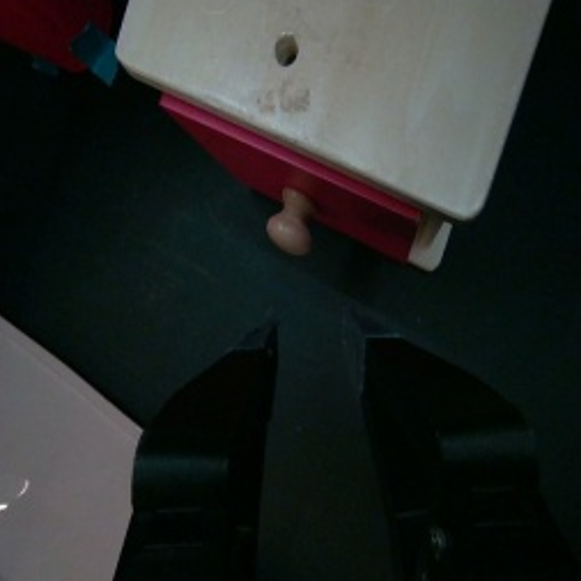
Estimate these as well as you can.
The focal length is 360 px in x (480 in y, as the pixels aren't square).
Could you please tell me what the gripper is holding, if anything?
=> Nothing; the jaws are empty
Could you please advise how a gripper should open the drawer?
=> Grasp the knob and pull gently outward
Quick check: how far is the round knob @ (292, 226) from the surface at (157, 177)? Give it in centimetres. Digits only.
=> 14.3
between the surface at (318, 281) and the round knob @ (292, 226) which is further from camera
=> surface at (318, 281)
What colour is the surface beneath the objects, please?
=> Very dark, close to black
